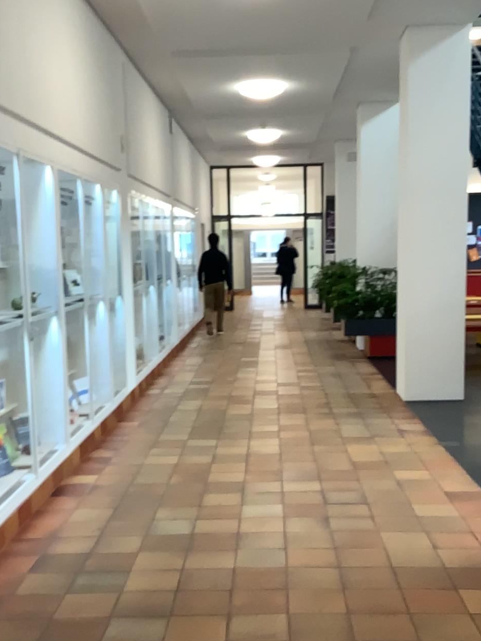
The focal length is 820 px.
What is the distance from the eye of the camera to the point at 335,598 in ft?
11.6

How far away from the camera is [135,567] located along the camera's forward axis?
392 centimetres

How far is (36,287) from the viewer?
4.99 meters

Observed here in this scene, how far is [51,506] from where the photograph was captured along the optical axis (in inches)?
191

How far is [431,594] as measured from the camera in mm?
3543

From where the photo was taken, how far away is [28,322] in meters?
4.90

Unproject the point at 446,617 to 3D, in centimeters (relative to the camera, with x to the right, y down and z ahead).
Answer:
(85, 122, 332)

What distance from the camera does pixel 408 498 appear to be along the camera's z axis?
4.84 meters

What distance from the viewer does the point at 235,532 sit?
435 cm

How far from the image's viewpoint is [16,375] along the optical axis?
476cm
